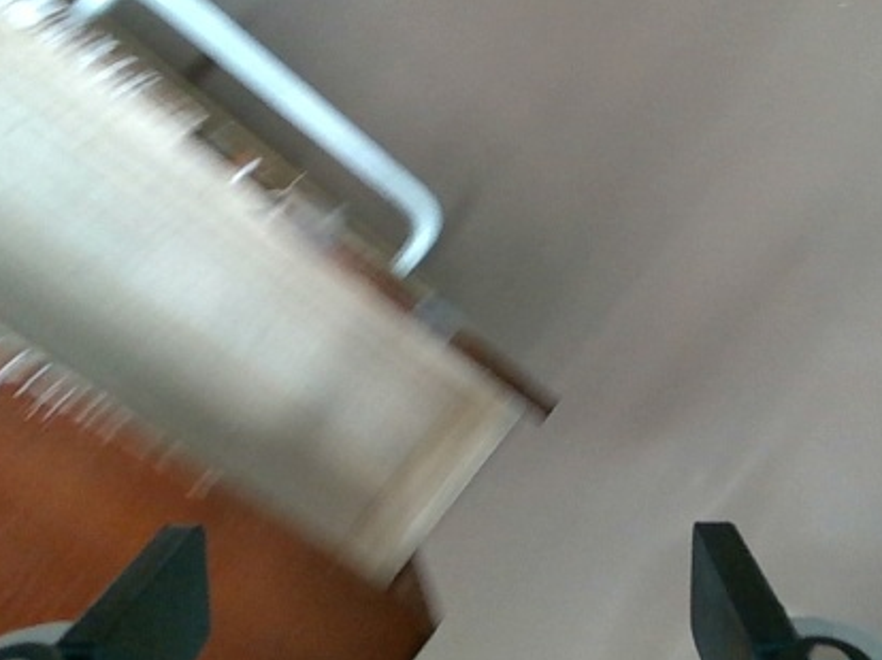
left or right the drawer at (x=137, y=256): left
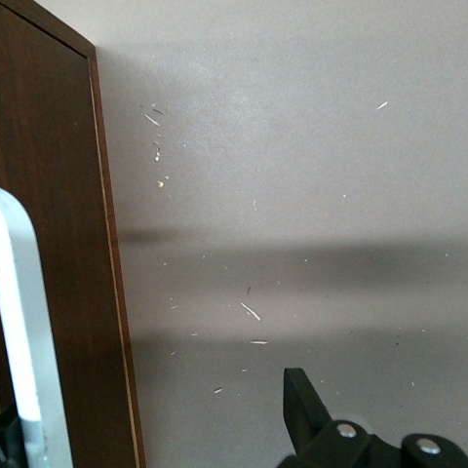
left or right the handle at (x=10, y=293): left
